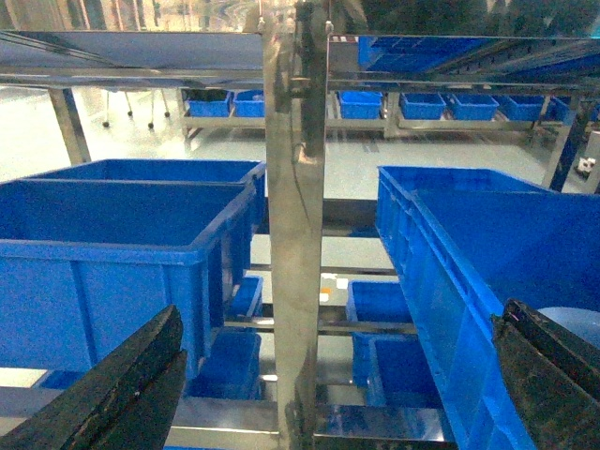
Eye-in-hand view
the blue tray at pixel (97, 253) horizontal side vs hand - left
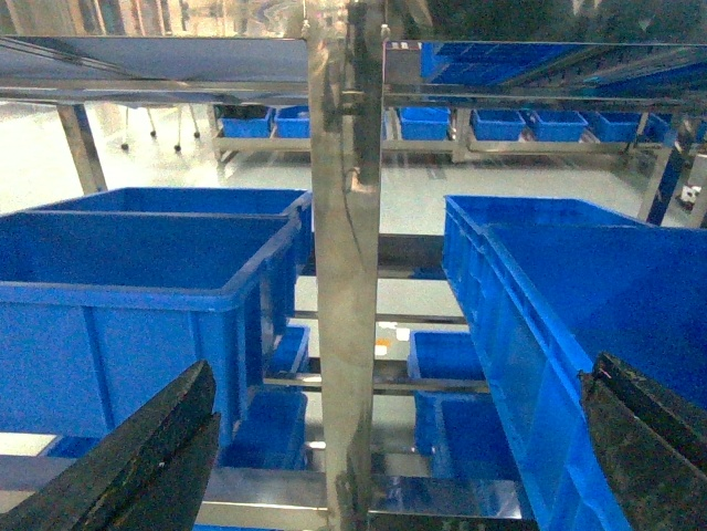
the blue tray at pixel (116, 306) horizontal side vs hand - left
